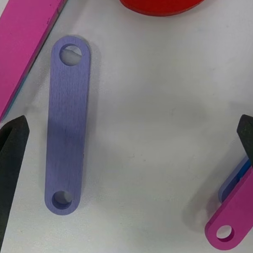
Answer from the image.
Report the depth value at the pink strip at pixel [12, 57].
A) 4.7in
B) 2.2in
A
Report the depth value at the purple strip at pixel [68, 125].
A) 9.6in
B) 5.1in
B
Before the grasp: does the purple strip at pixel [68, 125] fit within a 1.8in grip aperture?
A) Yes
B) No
A
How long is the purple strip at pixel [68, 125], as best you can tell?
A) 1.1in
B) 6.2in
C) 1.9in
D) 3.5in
D
